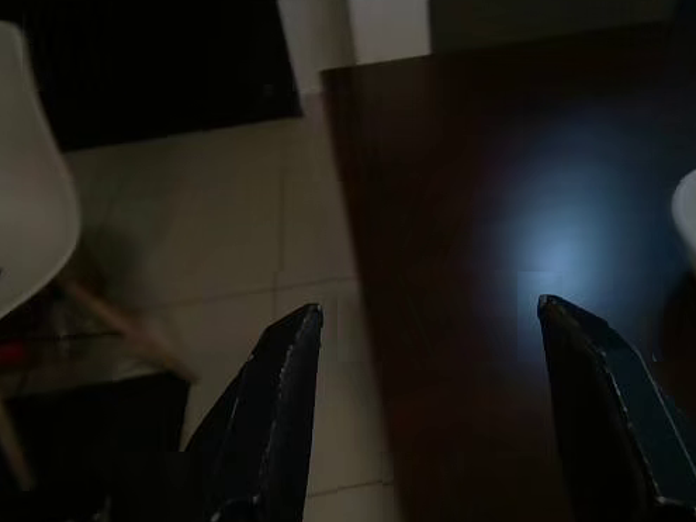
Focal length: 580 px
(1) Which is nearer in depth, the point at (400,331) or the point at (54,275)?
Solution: point at (400,331)
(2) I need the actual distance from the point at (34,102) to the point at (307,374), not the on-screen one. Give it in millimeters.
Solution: 896
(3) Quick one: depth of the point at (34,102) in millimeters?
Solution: 834
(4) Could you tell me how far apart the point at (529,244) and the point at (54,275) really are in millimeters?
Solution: 707
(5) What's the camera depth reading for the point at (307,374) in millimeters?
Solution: 94
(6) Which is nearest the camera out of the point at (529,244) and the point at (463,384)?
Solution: point at (463,384)
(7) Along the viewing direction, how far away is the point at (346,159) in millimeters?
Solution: 484
